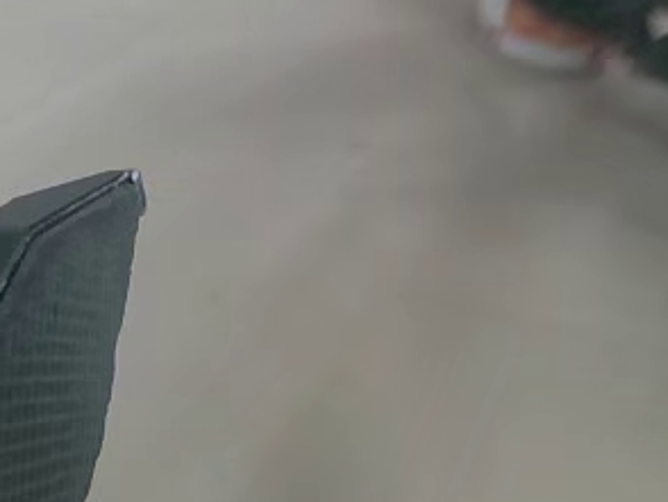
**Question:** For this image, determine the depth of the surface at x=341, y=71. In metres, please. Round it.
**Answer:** The distance between the camera and the surface at x=341, y=71 comes out to 0.39 meters.

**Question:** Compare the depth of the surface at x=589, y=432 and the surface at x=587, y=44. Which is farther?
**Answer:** Comparing how far the surface at x=589, y=432 and the surface at x=587, y=44 are from the camera, the farther is the surface at x=587, y=44.

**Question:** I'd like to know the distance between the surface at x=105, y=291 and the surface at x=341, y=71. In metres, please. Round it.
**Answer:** The 3D distance between the surface at x=105, y=291 and the surface at x=341, y=71 comes to 0.32 meters.

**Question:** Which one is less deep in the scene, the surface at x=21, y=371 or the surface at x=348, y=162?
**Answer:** Between the surface at x=21, y=371 and the surface at x=348, y=162, the lens is nearest to the surface at x=21, y=371.

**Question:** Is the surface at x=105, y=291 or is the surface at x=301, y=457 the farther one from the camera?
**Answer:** As for the surface at x=105, y=291 and the surface at x=301, y=457, the farther away is the surface at x=301, y=457.

